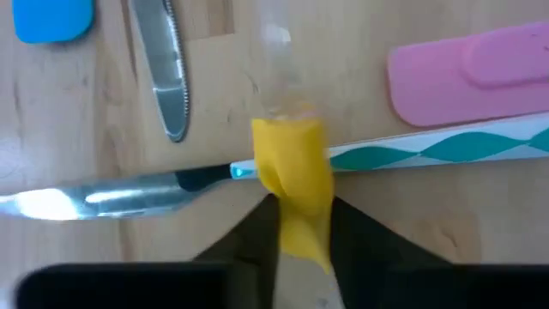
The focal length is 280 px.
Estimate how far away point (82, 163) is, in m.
0.118
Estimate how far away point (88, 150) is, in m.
0.118
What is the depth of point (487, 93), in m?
0.099
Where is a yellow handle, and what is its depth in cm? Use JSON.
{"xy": [292, 167], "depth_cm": 9.3}
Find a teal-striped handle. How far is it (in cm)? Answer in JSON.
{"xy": [437, 148], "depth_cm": 9.5}
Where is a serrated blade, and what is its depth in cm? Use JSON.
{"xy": [167, 81], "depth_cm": 11.3}
